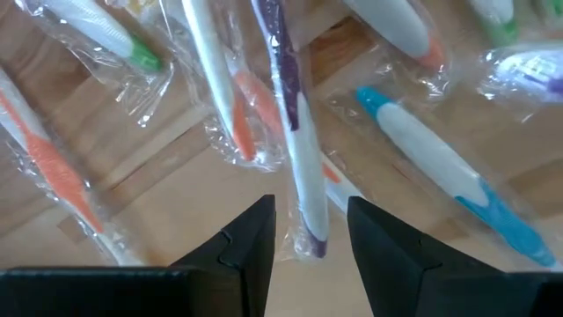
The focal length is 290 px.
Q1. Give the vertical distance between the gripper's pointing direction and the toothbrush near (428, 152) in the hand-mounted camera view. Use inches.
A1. up by 0.7

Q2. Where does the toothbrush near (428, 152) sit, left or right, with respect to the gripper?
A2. right

